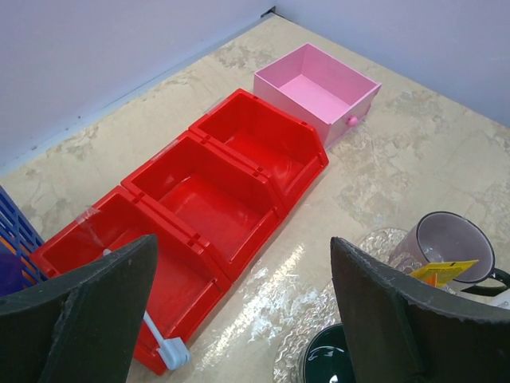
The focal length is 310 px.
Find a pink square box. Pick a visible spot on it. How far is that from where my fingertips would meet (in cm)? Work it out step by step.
Where the fingertips would meet: at (242, 245), depth ≈ 14.8 cm
Pink square box: at (307, 83), depth ≈ 63.1 cm
Forward = object depth - fingertip depth = 63.1 - 14.8 = 48.3 cm
Right of the fingertips ≈ 10.4 cm
Down from the fingertips ≈ -24.9 cm
Straight-line distance = √(forward² + right² + down²) = √(48.3² + 10.4² + (-24.9)²) = 55.3 cm
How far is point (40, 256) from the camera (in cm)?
31.8
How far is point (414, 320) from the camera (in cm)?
7.0
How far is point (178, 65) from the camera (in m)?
0.646
